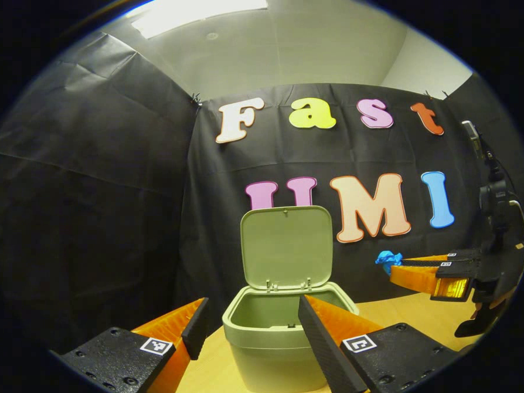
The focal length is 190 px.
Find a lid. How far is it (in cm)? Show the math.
Pixel: (286, 232)
Endpoints: (242, 251), (332, 245)
Size in pixels = √((332 − 242)² + (251 − 245)²) = 90 px
True size ≈ 19.1 cm
Distance = focal length × true size ÷ size in pixels = 190 × 19.1 ÷ 90 = 40.3 cm
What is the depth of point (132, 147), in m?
0.513
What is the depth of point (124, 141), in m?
0.472
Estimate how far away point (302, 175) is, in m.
0.751
